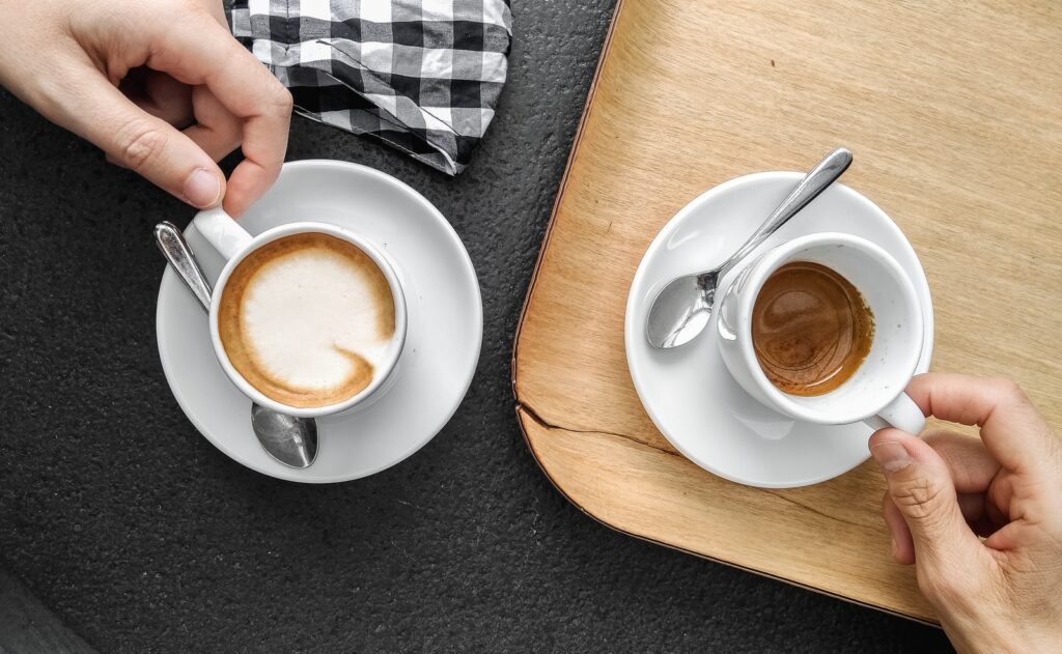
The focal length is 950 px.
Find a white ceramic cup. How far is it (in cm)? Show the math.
Position in the image: (882, 358)
Opposite edges: (735, 271), (924, 418)
Size in pixels = √((924 - 735)² + (418 - 271)²) = 239 px
Actual size ≈ 8.0 cm
Distance from the camera = focal length · actual size / size in pixels = 950 · 8.0 / 239 = 31.8 cm
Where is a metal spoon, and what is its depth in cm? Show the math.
Position in the image: (263, 421)
Opposite edges: (160, 223), (304, 467)
Size in pixels = √((304 - 160)² + (467 - 223)²) = 283 px
Actual size ≈ 10.7 cm
Distance from the camera = focal length · actual size / size in pixels = 950 · 10.7 / 283 = 35.9 cm
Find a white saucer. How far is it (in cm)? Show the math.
Position in the image: (417, 364)
Opposite edges: (204, 434), (455, 236)
Size in pixels = √((455 - 204)² + (434 - 236)²) = 320 px
Actual size ≈ 12.1 cm
Distance from the camera = focal length · actual size / size in pixels = 950 · 12.1 / 320 = 35.9 cm
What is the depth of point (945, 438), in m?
0.358
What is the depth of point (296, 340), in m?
0.343
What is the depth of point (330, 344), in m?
0.342
